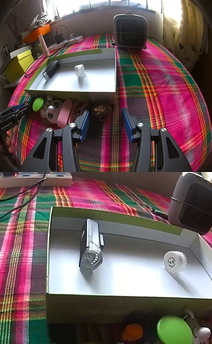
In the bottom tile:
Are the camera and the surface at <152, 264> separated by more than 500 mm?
No

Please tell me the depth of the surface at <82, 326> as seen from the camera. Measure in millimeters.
About 133 mm from the camera.

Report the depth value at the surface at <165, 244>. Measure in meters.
0.284 m from the camera.

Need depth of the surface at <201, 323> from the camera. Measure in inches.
About 5.8 in.

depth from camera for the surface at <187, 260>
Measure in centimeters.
26.7 cm, roughly.

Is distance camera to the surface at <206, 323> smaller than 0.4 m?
Yes

